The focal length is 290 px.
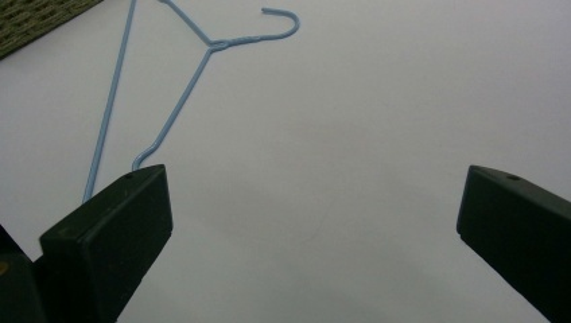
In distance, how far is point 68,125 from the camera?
0.872 ft

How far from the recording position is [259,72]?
28.3 centimetres

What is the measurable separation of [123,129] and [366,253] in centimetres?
22.4

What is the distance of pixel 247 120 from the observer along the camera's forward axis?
0.818ft

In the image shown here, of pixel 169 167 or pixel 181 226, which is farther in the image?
pixel 169 167

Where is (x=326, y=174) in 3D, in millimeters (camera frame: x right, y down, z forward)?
(30, 10, 213)

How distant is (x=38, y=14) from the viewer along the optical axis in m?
0.344

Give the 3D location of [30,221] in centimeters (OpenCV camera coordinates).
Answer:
(-18.7, 4.4, 21.4)

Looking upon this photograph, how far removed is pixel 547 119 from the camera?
22.1 centimetres

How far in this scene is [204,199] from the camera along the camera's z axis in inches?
8.30

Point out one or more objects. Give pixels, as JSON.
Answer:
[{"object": "hanger", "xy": [167, 81]}]

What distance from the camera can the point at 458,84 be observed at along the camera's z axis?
9.82 inches

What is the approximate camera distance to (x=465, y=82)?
0.250 meters

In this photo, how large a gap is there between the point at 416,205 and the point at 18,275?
19.6 cm

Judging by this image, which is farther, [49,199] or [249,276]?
[49,199]

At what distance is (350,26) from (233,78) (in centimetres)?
13.9

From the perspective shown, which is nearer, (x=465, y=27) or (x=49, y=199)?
(x=49, y=199)

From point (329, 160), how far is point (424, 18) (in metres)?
0.207
